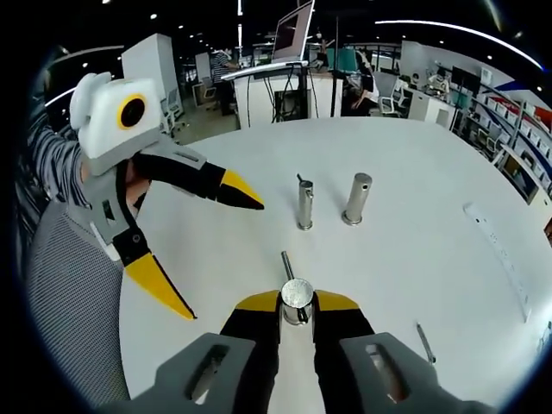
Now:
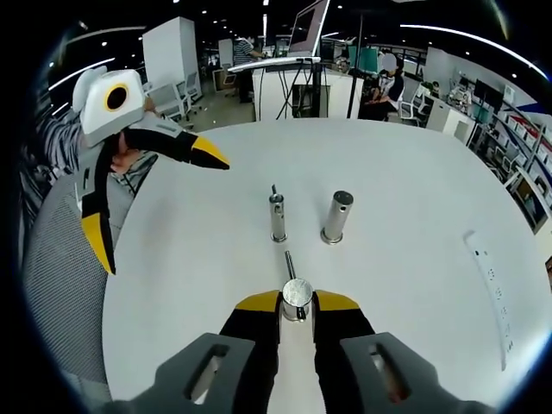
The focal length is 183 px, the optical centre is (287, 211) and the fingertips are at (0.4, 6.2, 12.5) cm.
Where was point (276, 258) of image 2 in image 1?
[303, 246]
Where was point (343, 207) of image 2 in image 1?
[365, 186]
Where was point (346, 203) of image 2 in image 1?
[366, 182]
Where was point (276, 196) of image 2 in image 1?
[304, 182]
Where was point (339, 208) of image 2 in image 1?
[361, 187]
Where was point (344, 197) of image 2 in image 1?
[364, 177]
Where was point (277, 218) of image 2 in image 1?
[307, 203]
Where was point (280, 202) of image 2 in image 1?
[310, 187]
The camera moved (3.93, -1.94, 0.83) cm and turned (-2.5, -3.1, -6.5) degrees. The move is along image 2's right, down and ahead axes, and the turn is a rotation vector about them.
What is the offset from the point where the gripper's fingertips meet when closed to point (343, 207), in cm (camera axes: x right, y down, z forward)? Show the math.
In image 1: (365, 186)
Lens distortion: too large to triangulate
Estimated depth ~ 16.3 cm
Right of the camera ~ 5.2 cm
Down from the camera ~ -0.3 cm
From the fingertips = (right, down, depth) - fingertips = (5.2, -0.3, 16.3) - (0.4, 6.2, 12.5) = (4.8, -6.5, 3.8) cm
Between the fingers? no
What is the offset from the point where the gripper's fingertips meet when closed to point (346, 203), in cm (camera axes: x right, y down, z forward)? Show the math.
In image 1: (366, 182)
Lens distortion: too large to triangulate
Estimated depth ~ 16.0 cm
Right of the camera ~ 5.4 cm
Down from the camera ~ -0.7 cm
From the fingertips = (right, down, depth) - fingertips = (5.4, -0.7, 16.0) - (0.4, 6.2, 12.5) = (5.0, -6.9, 3.5) cm
Between the fingers? no
